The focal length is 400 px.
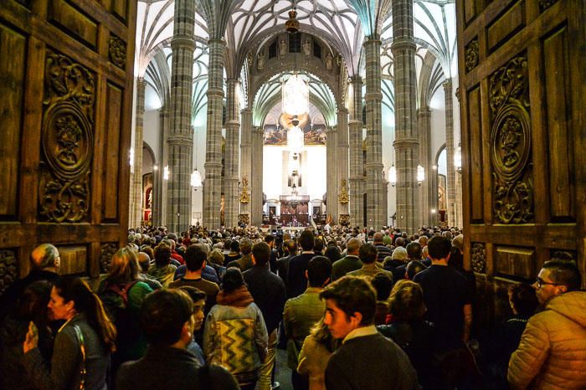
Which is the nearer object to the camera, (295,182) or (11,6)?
(11,6)

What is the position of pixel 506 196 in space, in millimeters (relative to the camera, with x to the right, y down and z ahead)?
(1938, 11, 3602)

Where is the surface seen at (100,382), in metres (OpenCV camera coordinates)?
(-1.09, 1.06, 2.25)

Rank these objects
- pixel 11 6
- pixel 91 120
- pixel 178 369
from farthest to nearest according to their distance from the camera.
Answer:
pixel 91 120, pixel 11 6, pixel 178 369

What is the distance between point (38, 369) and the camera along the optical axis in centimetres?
203

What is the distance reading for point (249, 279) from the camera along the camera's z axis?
3.88 m

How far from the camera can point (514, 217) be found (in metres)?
3.49

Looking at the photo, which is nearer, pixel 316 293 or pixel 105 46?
pixel 316 293

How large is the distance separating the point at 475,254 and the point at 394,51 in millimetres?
11162

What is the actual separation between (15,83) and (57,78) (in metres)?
0.37

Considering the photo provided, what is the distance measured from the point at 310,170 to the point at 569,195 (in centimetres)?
4284

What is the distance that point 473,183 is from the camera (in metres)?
4.07

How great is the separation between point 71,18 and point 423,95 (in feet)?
98.6

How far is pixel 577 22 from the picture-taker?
9.16ft

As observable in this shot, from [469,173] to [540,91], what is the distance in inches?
46.3

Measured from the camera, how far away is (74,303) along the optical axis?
6.92 ft

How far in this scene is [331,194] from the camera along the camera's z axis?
3575 centimetres

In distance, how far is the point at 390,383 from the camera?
1650 mm

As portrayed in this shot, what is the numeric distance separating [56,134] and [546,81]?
156 inches

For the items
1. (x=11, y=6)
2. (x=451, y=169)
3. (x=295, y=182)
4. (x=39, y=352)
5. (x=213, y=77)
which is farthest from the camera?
(x=295, y=182)

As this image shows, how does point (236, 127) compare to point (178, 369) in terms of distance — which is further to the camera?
point (236, 127)

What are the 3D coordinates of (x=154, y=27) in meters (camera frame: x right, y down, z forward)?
(-8.55, -10.36, 24.45)

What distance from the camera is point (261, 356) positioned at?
302 centimetres
